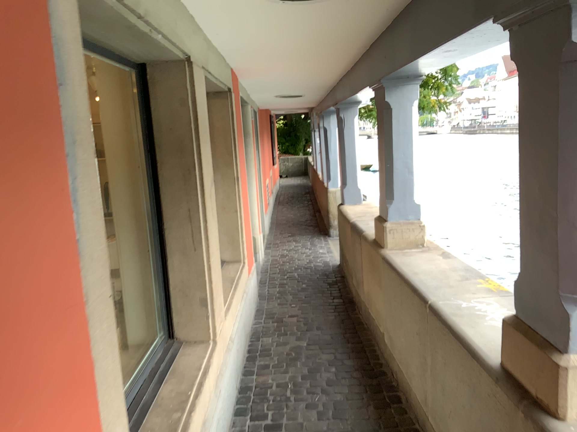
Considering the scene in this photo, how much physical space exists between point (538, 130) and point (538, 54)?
0.20 meters

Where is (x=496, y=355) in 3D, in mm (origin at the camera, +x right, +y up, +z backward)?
(722, -475, -1643)

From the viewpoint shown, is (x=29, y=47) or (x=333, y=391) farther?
(x=333, y=391)

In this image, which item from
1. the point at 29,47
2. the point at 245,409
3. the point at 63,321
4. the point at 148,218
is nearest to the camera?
the point at 29,47

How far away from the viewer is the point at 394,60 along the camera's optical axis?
2791 millimetres

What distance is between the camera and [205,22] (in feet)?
8.05

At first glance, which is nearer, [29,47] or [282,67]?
[29,47]

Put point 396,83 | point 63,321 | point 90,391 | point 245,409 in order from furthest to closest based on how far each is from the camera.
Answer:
1. point 396,83
2. point 245,409
3. point 90,391
4. point 63,321

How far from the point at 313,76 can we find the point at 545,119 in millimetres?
3456

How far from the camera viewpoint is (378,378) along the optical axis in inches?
116

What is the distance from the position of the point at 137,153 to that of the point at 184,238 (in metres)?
0.47

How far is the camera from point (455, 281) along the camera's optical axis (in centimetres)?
242

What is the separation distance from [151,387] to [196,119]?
121 cm

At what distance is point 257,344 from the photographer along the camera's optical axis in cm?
354

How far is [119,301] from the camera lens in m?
2.35

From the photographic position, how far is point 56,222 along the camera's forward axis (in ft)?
2.82

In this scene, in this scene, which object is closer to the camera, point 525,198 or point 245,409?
point 525,198

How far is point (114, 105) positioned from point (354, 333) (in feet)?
7.77

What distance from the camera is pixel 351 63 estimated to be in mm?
3908

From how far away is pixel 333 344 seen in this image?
3455 mm

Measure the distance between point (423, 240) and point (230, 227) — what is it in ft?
4.98

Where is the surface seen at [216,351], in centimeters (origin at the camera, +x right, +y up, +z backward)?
(-34, -68, -243)

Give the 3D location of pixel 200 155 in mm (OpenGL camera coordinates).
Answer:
(-399, 293, -2318)
